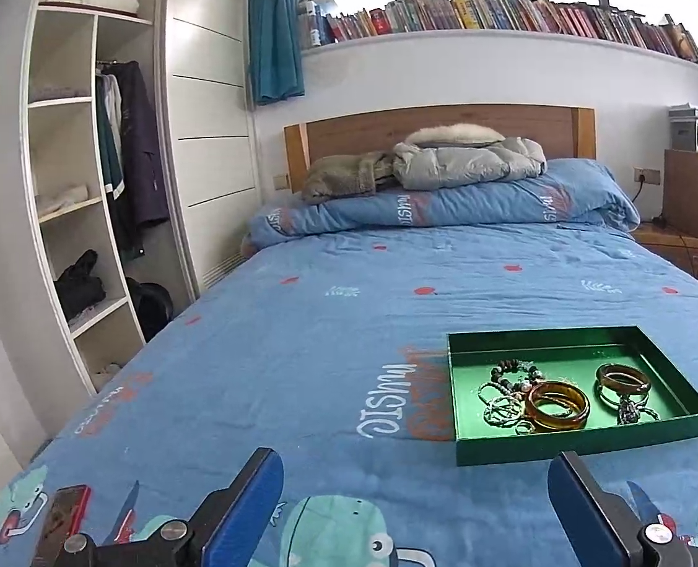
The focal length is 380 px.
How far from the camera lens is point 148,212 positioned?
4.327ft

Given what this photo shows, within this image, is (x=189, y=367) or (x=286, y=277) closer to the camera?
(x=189, y=367)

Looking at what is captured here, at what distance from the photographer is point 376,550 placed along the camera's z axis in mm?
258

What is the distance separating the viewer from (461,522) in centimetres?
26.6

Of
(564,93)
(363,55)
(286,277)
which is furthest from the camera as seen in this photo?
(363,55)

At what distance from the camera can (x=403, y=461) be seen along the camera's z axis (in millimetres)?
348

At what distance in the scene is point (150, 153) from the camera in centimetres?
131.5

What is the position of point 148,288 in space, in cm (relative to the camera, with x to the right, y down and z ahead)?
(-87.8, -1.4, 150.8)

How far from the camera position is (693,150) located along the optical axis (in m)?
1.208

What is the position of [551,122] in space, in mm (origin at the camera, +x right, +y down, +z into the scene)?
(936, -836, 1567)

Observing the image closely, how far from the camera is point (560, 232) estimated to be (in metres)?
1.176

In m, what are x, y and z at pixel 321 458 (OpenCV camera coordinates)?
(-0.034, 0.183, 0.373)

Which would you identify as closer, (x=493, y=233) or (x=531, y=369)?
(x=531, y=369)

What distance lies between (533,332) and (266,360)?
0.416 meters

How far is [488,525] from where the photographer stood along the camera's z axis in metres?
0.256

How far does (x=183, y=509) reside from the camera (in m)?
0.333

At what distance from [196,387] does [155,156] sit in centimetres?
117.3

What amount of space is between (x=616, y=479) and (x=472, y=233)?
1.063 metres

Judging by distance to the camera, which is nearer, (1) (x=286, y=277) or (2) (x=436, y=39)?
(1) (x=286, y=277)

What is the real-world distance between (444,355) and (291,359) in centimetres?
23.9

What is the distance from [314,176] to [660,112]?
1.824m

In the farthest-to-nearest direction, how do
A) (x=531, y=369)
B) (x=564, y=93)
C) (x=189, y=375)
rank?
(x=564, y=93), (x=189, y=375), (x=531, y=369)

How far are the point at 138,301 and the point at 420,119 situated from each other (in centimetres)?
150.1
